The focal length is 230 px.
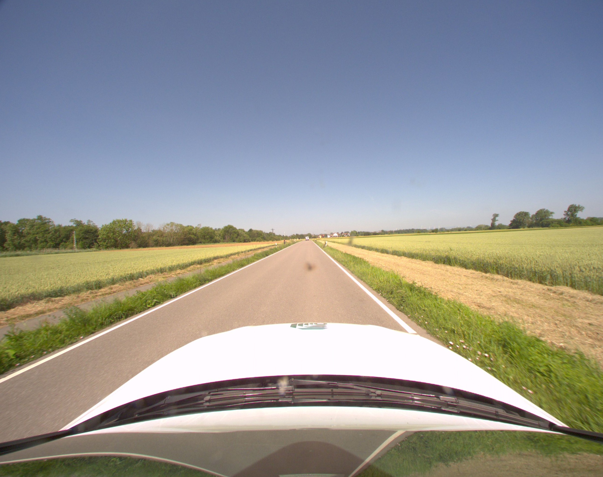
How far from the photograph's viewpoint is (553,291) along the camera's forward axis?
7.35 meters

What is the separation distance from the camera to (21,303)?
7.40 m

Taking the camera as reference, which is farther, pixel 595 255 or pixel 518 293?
pixel 595 255

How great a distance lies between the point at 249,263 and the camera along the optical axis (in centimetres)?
1554

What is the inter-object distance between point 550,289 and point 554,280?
116cm

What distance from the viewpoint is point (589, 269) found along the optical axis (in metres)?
7.39

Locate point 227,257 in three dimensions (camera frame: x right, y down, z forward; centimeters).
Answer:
(-897, 230, 2578)

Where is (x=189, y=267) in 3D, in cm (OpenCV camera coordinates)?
(-894, 227, 1727)

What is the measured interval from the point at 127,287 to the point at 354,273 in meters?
9.91

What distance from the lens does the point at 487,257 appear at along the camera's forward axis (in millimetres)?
11242

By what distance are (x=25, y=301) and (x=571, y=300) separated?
1687 cm

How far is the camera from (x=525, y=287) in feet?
26.0

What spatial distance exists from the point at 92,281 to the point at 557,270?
1846 cm

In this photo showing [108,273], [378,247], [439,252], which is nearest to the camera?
[108,273]

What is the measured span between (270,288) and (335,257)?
368 inches

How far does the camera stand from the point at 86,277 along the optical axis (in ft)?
36.7

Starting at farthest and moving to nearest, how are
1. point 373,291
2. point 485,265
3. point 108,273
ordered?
point 108,273, point 485,265, point 373,291

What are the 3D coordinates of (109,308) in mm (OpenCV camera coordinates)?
(-4384, 1573, 5043)

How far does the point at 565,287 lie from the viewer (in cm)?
734

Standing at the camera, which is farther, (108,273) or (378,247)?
(378,247)

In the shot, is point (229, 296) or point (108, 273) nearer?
point (229, 296)

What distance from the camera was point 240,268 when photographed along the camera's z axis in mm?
12856

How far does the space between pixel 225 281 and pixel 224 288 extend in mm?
1492
